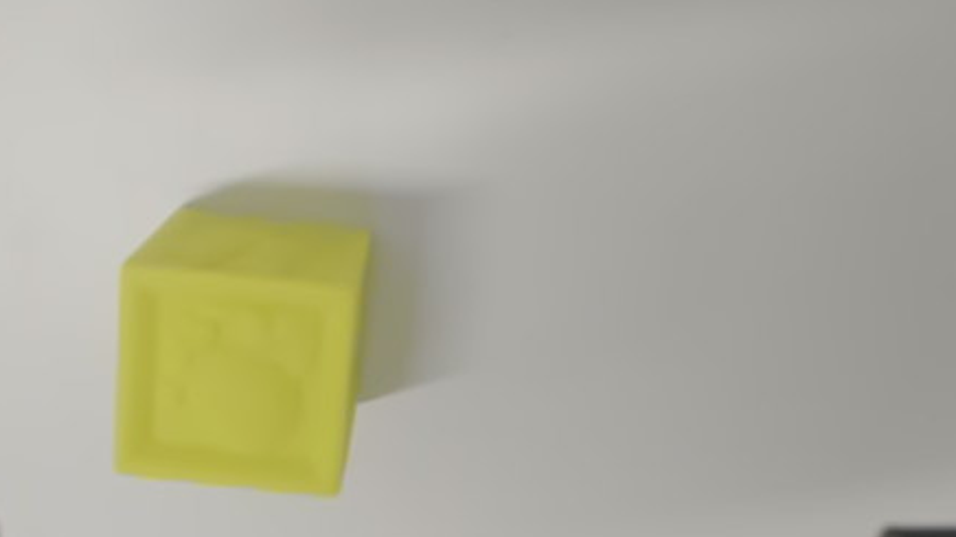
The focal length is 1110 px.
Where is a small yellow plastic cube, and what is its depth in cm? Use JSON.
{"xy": [240, 307], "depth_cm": 25.9}
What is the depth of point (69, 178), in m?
0.302
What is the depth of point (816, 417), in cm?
31.7
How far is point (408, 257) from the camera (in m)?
0.306
